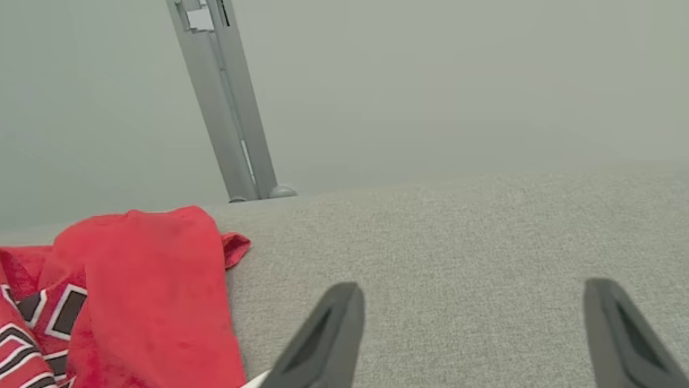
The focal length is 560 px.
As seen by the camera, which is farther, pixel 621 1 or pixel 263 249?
pixel 621 1

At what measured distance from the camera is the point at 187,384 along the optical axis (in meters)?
0.260

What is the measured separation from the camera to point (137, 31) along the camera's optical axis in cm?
78.2

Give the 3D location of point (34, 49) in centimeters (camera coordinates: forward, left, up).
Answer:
(79.8, 38.3, 17.9)

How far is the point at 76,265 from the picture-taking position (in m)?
0.338

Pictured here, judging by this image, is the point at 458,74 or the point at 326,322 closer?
the point at 326,322

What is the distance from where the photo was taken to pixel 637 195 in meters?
0.415

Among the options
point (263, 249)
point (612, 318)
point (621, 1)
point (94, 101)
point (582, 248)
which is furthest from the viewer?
point (94, 101)

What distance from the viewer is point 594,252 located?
343 millimetres

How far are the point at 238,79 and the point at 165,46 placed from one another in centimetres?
9.4

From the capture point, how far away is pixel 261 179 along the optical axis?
86.8 cm

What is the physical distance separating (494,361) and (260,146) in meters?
0.627

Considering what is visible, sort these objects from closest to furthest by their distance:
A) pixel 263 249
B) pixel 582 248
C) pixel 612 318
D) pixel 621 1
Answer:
pixel 612 318
pixel 582 248
pixel 263 249
pixel 621 1

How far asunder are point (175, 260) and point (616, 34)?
676 mm

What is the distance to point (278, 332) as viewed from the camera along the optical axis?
31.5 centimetres

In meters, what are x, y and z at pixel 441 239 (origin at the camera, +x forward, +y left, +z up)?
(0.386, -0.068, -0.032)

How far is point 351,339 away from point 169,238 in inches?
11.02

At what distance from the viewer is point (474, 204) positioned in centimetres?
43.7

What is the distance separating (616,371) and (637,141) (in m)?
0.840

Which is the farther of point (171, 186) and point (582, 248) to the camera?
point (171, 186)

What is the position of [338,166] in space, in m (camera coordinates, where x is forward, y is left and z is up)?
(0.854, 0.006, 0.038)

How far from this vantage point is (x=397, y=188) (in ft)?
1.600

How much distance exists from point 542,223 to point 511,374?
160 mm
